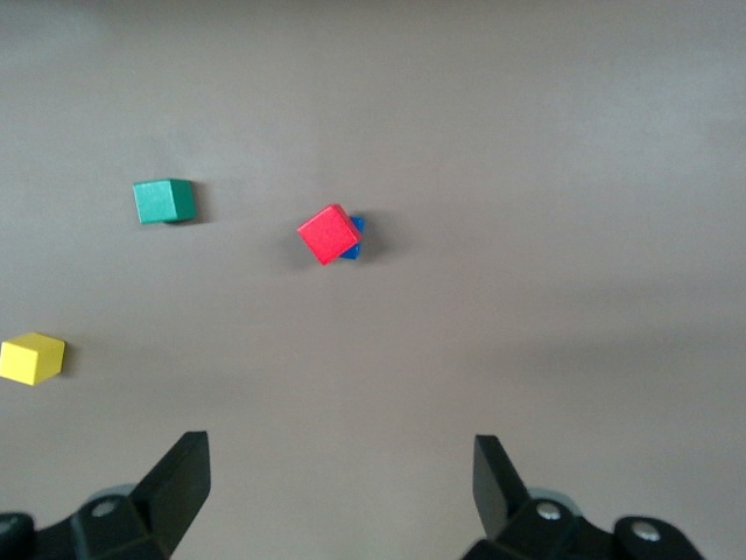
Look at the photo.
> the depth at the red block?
48.1 cm
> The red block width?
5.2 cm
